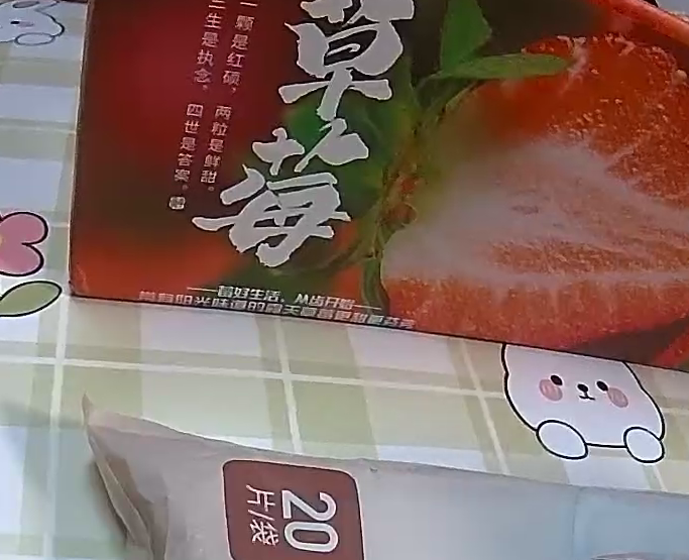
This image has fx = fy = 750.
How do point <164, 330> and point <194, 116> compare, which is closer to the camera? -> Point <194, 116>.
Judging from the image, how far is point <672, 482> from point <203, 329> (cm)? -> ~17.3 cm.
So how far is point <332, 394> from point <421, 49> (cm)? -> ~10.5 cm.
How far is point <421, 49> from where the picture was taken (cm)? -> ~18.0 cm.
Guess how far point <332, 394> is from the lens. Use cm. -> ~22.6 cm.
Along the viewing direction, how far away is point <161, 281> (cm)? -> ~21.8 cm.
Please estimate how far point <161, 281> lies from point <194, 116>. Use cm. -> ~5.7 cm.
